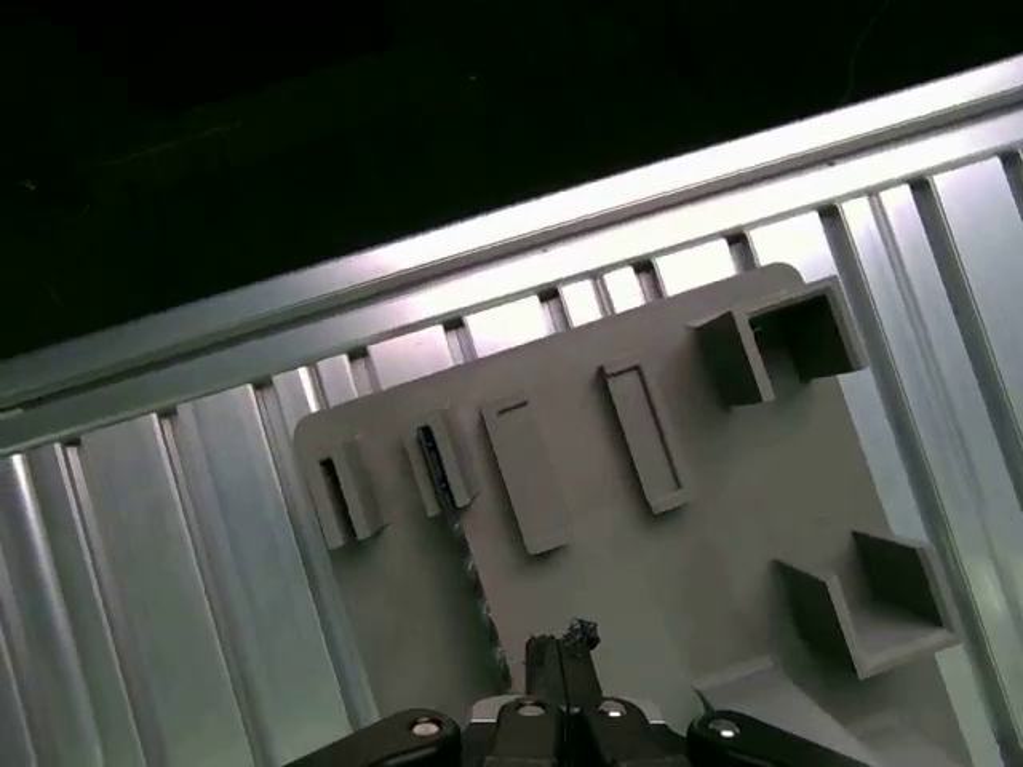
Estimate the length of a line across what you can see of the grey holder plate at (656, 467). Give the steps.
Actual size ≈ 20.5 cm
Edges: (370, 675), (880, 507)
Size in pixels = √((880 − 370)² + (675 − 507)²) = 537 px
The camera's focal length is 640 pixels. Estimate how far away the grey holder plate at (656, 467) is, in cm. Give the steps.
Depth = focal length × actual size ÷ size in pixels = 640 × 20.5 ÷ 537 = 24.4 cm
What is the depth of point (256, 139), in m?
1.028
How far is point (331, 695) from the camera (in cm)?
24.3
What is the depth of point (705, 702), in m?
0.228
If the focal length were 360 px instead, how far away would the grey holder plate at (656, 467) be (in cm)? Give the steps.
Depth = focal length × actual size ÷ size in pixels = 360 × 20.5 ÷ 537 = 13.7 cm
